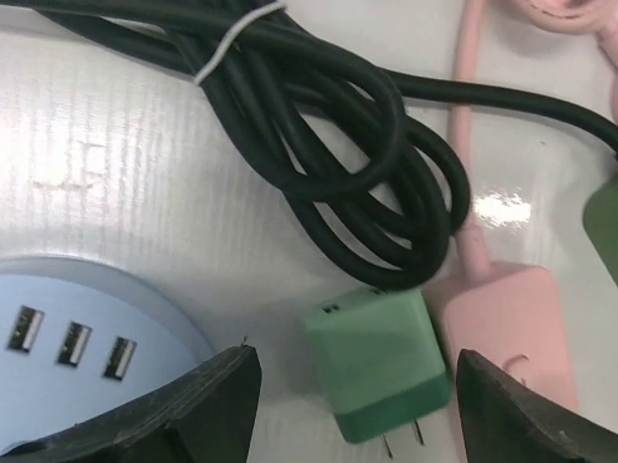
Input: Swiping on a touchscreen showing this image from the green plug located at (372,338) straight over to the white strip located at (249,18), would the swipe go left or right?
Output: left
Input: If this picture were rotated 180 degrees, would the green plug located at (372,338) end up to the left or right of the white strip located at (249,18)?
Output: left
